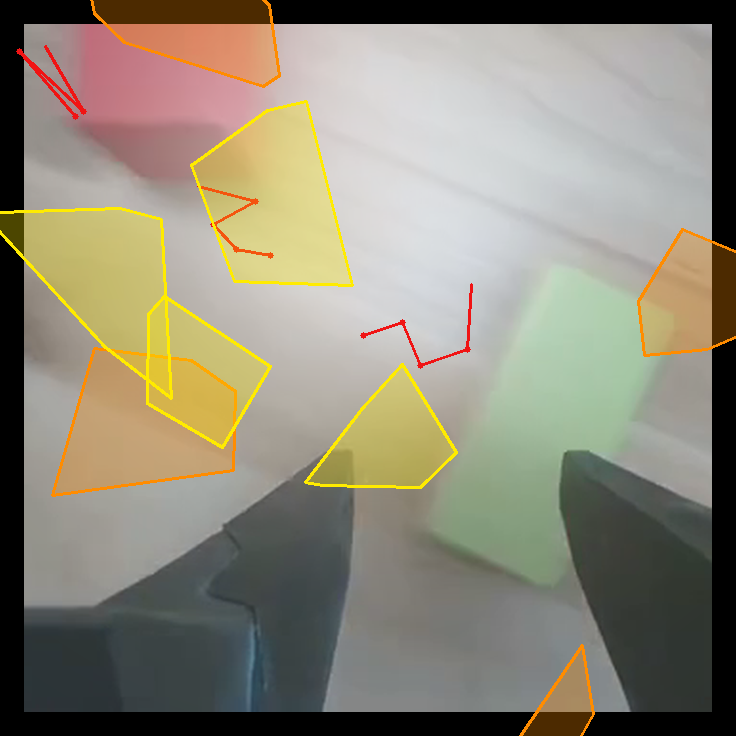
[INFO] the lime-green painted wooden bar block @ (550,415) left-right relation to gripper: right
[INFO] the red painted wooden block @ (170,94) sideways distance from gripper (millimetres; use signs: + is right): -53
